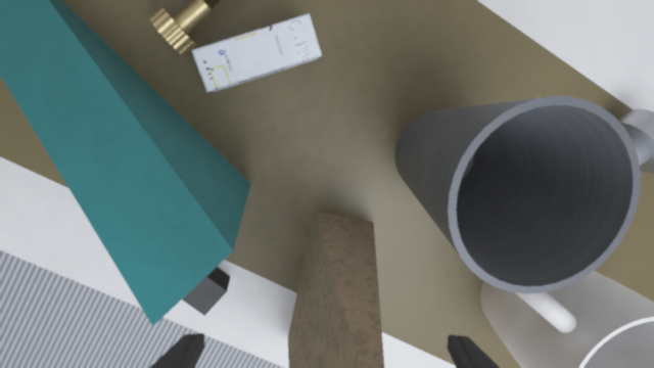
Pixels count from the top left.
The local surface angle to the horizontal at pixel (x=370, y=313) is 90 degrees.
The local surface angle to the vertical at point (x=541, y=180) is 6 degrees.
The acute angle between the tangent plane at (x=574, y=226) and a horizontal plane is 84 degrees.
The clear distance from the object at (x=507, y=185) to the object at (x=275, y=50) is 0.062 meters.
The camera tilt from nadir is 15 degrees.
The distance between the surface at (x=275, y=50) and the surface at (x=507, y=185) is 0.139 meters.
